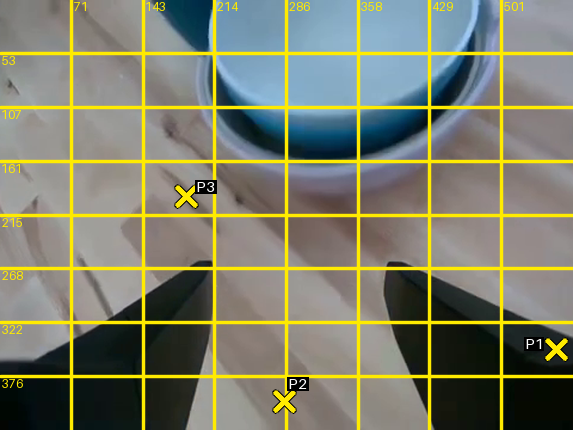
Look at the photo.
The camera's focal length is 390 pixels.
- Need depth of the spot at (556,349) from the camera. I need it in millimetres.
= 63
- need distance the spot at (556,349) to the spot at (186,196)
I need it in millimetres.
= 310
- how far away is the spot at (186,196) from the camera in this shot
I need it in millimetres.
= 340
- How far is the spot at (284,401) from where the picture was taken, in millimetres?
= 265
